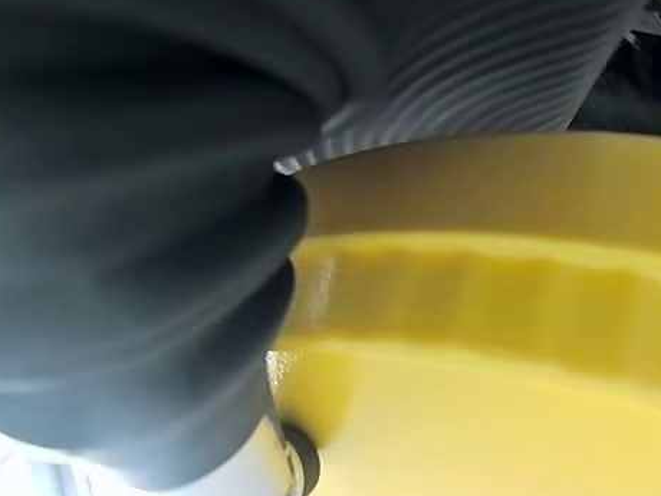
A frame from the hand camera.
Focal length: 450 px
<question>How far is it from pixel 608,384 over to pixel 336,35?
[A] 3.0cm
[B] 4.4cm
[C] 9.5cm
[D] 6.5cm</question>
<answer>D</answer>
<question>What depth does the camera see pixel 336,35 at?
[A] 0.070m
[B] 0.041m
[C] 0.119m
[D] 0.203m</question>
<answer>A</answer>
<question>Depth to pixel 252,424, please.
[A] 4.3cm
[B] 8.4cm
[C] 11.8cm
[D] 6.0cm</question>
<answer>B</answer>
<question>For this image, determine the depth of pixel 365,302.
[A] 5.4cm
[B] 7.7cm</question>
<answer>B</answer>
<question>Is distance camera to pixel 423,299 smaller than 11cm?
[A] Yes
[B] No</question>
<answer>A</answer>
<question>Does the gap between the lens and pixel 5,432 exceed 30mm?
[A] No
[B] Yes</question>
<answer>B</answer>
